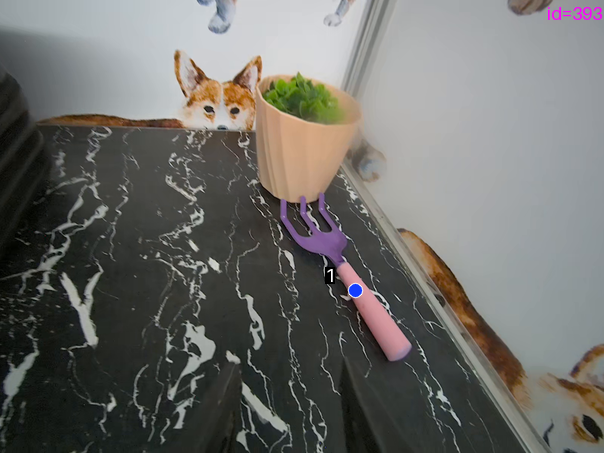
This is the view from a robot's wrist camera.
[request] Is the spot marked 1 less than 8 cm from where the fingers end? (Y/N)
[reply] N.
